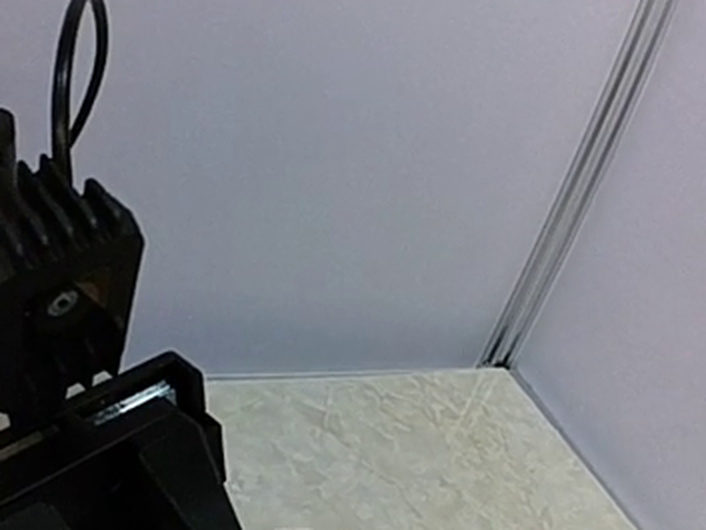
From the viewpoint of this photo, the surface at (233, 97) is 0.591 metres away.
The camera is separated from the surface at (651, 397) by 0.696 metres.
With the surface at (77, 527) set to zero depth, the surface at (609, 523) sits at 0.493 metres.
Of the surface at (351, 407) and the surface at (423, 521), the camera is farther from the surface at (351, 407).
